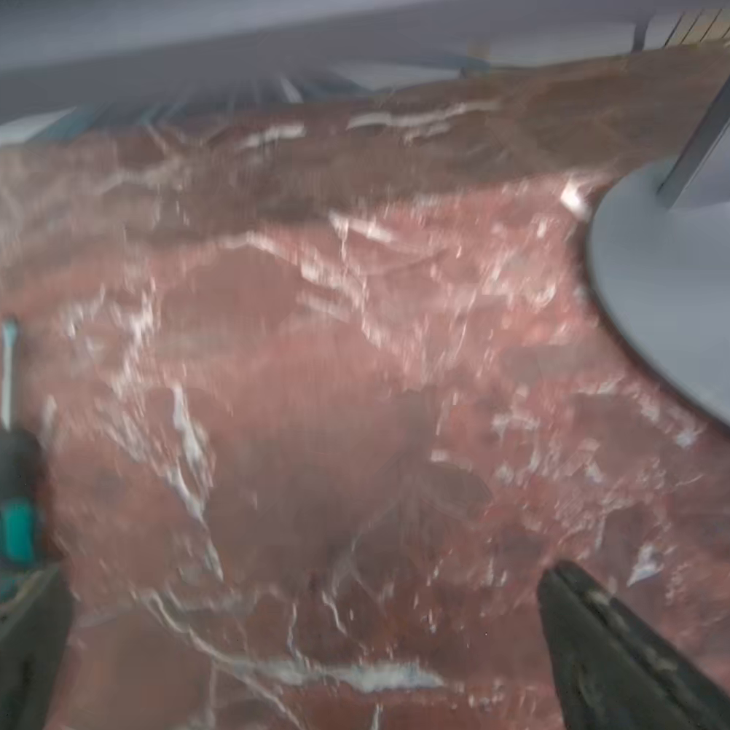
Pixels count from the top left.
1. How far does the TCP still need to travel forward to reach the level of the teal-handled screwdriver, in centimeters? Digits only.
6.6
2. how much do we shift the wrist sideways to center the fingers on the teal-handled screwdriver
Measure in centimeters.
11.3 to the left
